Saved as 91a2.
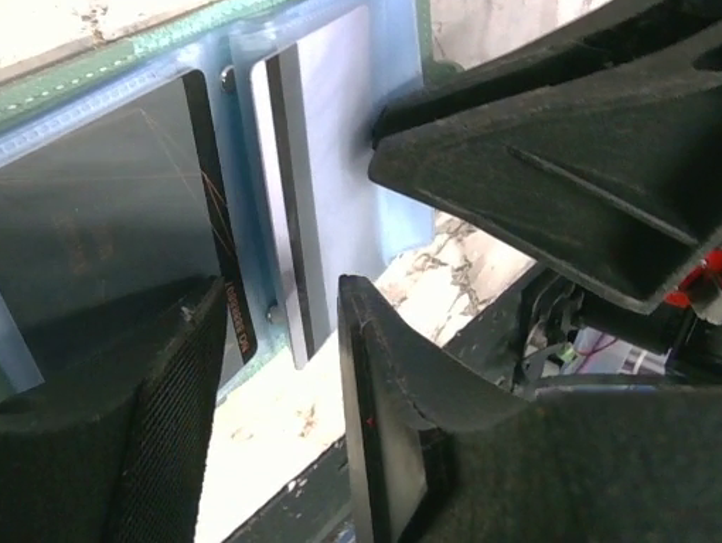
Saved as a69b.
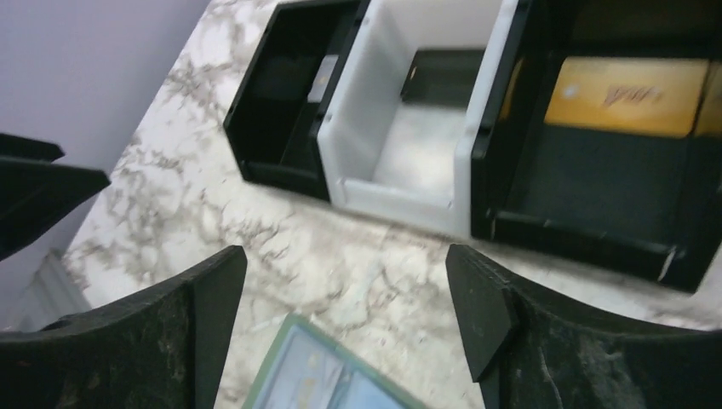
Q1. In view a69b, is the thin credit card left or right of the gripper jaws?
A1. Right.

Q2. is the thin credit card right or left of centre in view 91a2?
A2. Left.

